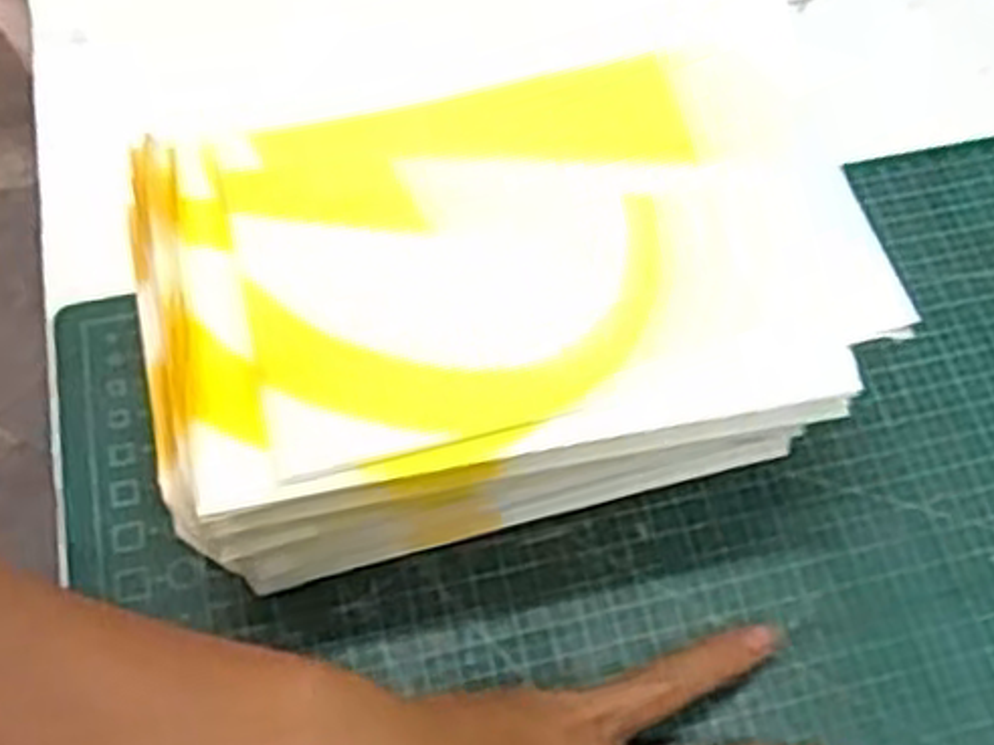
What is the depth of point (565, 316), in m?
0.349
